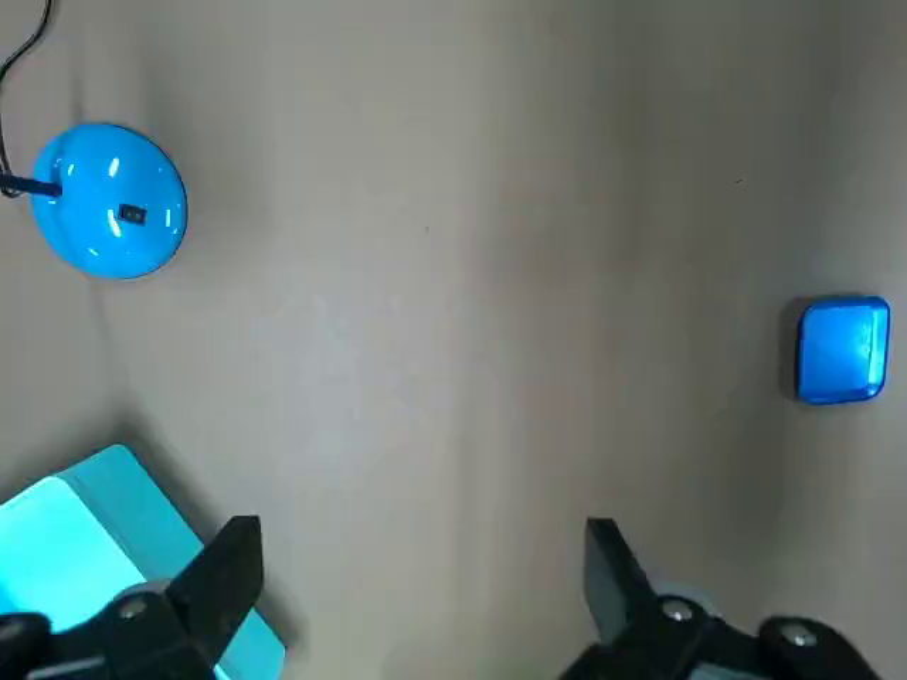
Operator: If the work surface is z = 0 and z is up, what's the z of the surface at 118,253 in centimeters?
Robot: It's 2.2 centimeters up.
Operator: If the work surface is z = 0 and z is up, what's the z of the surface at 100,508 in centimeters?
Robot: Its height is 8.0 centimeters.
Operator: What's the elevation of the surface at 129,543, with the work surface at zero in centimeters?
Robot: Its height is 8.2 centimeters.
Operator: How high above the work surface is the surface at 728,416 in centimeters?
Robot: Its height is 0.0 centimeters.
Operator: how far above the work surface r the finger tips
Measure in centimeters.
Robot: The drop is 40.2 centimeters.
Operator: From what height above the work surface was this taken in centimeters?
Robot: The camera is at 54.4 centimeters.
